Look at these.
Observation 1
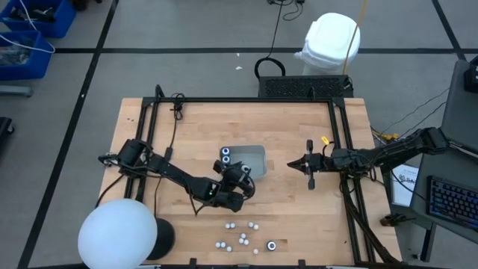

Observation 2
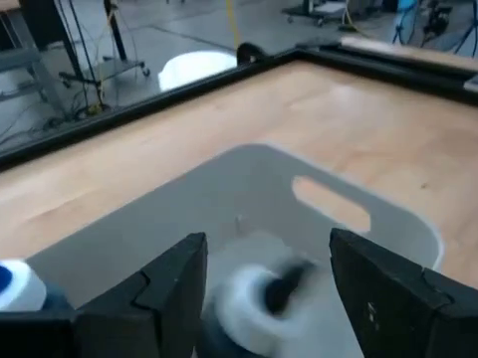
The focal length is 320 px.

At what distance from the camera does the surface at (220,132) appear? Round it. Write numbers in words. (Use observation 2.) sixteen inches
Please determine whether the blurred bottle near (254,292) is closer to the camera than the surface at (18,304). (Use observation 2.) no
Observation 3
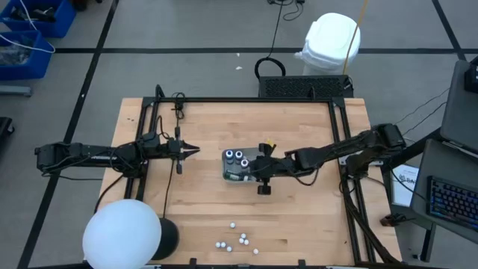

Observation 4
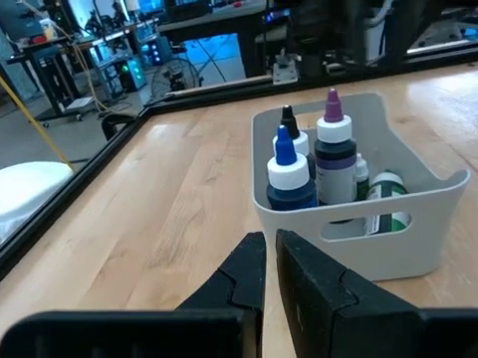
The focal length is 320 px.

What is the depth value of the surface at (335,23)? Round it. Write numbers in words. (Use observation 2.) one hundred fifty-nine inches
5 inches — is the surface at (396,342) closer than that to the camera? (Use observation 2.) yes
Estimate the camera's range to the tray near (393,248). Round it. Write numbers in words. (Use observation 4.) nine inches
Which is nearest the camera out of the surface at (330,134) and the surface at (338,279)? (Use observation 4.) the surface at (338,279)
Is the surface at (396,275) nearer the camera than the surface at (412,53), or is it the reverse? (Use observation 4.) the surface at (396,275)
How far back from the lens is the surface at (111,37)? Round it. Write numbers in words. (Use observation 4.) one hundred fifty-nine inches
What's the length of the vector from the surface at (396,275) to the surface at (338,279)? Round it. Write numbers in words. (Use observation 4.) eight inches
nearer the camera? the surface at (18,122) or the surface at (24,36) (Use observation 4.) the surface at (24,36)
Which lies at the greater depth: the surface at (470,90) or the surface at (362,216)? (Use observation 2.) the surface at (470,90)
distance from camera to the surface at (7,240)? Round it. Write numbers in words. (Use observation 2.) eleven inches
